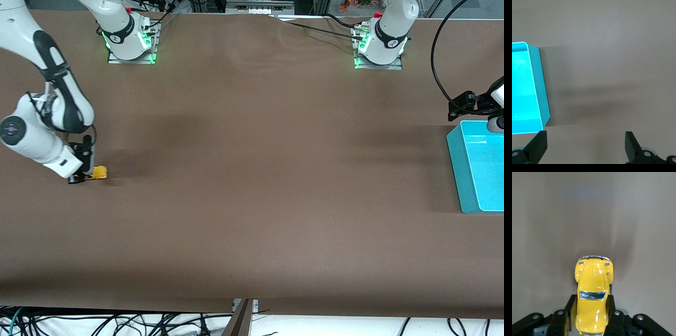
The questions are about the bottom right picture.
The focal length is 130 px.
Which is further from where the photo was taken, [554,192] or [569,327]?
[554,192]

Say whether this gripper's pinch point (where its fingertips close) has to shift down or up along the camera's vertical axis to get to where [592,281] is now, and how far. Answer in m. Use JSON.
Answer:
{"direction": "up", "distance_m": 0.031}

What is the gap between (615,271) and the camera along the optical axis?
0.569ft

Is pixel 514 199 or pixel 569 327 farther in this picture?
pixel 514 199

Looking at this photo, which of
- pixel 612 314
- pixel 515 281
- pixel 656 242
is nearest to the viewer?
pixel 612 314

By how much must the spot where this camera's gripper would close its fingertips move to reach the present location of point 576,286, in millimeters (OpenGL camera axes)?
(-22, 16, -16)

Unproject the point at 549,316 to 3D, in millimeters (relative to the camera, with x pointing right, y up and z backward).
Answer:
(-41, -58, -124)

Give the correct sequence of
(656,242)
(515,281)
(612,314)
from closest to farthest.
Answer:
(612,314)
(656,242)
(515,281)

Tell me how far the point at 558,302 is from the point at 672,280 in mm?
156

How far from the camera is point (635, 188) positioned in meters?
0.156

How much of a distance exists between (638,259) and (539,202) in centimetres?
14.5

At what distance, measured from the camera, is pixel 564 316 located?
0.114 m

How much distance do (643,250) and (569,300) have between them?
0.352 feet

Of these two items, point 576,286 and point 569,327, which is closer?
point 569,327

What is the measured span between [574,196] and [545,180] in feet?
0.131

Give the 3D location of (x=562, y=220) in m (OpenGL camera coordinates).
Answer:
(-0.040, 0.042, -0.169)

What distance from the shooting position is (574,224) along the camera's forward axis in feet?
0.552

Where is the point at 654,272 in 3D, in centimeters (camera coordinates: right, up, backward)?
(8.0, -2.4, -17.0)

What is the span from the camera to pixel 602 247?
170mm

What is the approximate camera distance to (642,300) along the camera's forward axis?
0.578 ft

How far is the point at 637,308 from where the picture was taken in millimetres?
178

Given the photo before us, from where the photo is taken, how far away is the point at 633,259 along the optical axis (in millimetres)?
169

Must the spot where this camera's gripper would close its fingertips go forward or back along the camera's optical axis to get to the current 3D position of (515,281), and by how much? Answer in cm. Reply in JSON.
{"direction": "forward", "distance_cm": 2.1}

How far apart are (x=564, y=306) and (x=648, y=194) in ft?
0.600

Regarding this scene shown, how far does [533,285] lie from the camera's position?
18.4 centimetres

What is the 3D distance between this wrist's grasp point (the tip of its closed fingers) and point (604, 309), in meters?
0.026

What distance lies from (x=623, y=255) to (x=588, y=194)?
0.087 m
